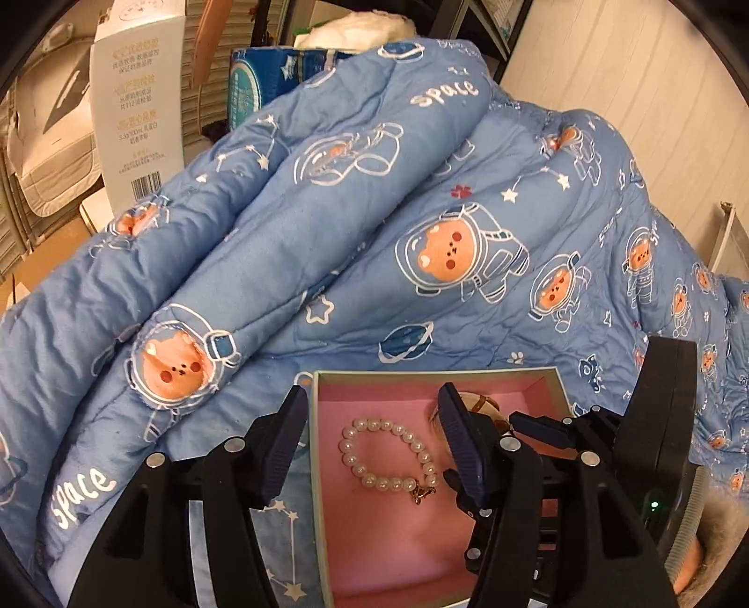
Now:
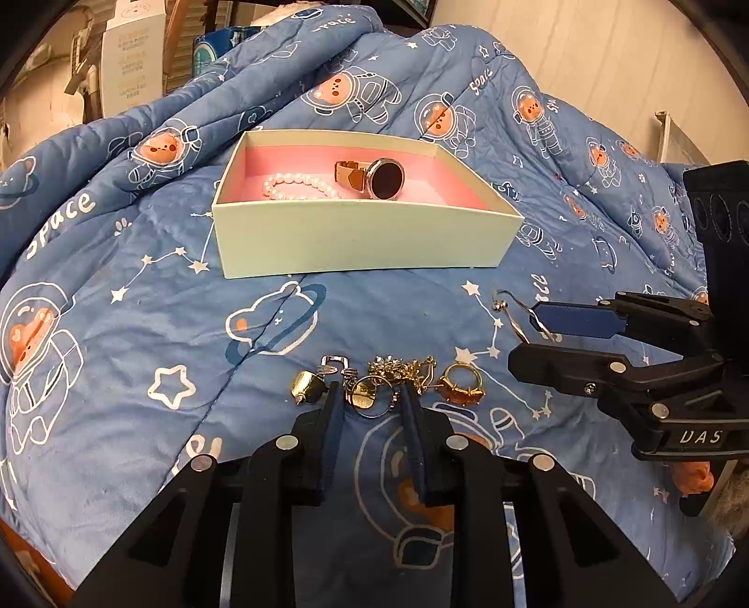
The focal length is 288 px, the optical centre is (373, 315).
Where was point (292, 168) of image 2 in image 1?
[377, 399]
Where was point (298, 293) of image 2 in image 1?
out of view
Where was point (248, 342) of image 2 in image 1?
out of view
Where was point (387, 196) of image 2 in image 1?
hidden
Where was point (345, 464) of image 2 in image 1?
out of view
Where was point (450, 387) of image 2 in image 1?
out of view
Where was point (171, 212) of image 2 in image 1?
hidden
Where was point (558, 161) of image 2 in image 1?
[642, 309]
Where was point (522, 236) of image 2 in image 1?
hidden
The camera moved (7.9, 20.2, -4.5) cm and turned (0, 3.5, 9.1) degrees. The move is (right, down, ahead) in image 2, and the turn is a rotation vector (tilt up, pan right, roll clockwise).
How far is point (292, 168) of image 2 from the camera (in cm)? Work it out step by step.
Match in image 1: (377, 399)
Lens distortion: too large to triangulate
Estimated depth ≈ 24.4 cm
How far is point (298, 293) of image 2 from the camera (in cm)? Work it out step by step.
Match in image 1: out of view, so can't triangulate
Estimated depth ≈ 15.5 cm
